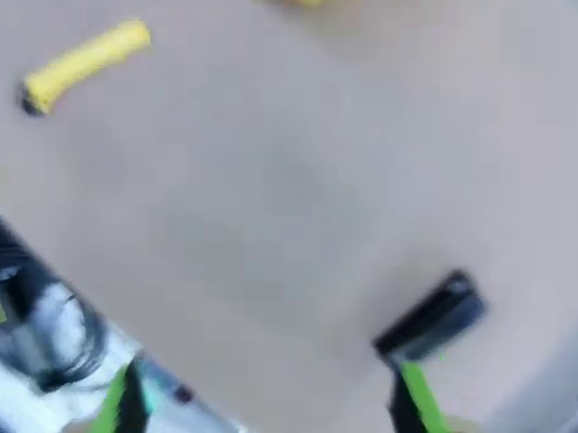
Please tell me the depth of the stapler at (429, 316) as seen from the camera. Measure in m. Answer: 0.401 metres.
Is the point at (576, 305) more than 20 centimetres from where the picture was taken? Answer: Yes.
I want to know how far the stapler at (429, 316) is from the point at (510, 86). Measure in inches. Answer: 9.4 inches.
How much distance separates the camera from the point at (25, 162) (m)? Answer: 0.392 metres.
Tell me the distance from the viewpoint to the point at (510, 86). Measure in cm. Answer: 39.0 centimetres.
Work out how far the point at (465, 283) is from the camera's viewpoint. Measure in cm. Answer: 41.2 centimetres.
